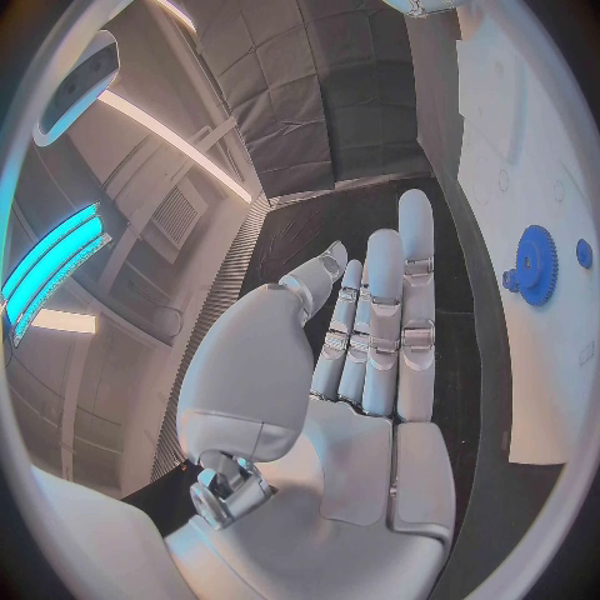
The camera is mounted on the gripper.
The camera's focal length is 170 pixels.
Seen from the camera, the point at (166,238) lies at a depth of 50.0 inches.
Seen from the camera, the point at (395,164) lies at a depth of 34.6 inches.
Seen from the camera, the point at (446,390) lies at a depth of 19.6 inches.
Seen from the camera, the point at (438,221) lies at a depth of 27.7 inches.
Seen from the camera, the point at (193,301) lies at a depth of 50.8 inches.
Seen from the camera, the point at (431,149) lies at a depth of 12.2 inches.
